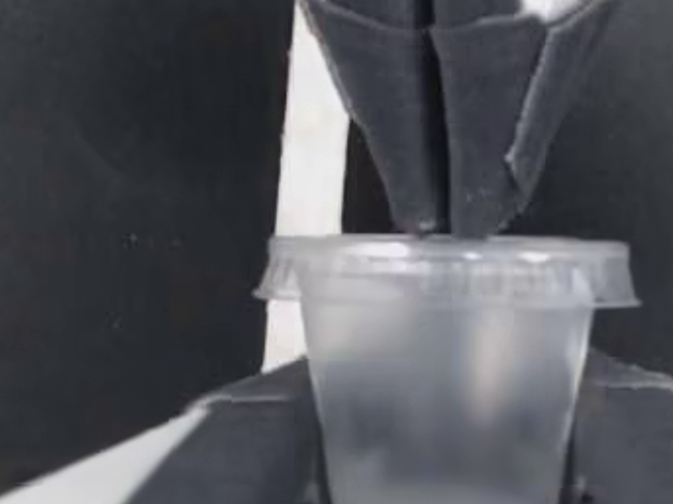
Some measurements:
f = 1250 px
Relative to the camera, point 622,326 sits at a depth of 166 millimeters.
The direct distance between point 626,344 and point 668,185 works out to 24 millimeters.
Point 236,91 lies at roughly 176 millimeters from the camera.
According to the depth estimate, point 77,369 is 165 millimeters from the camera.
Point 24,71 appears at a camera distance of 177 millimeters.
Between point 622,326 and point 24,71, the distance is 88 millimeters.
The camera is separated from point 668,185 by 172 millimeters.
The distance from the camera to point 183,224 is 170 millimeters.
